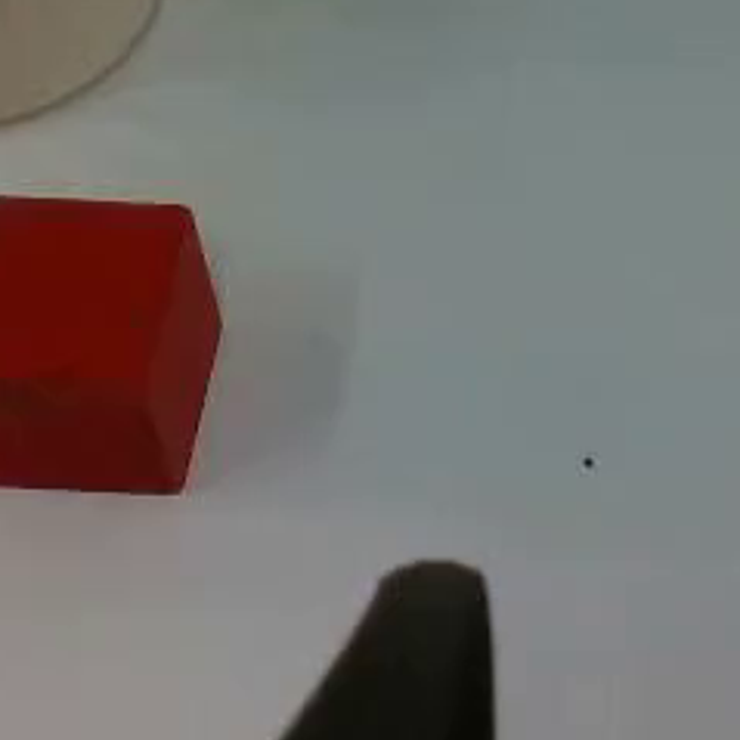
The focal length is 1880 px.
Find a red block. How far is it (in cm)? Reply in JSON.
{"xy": [75, 332], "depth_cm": 40.8}
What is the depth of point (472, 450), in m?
0.446
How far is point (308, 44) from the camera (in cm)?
53.3
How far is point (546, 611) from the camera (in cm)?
41.9
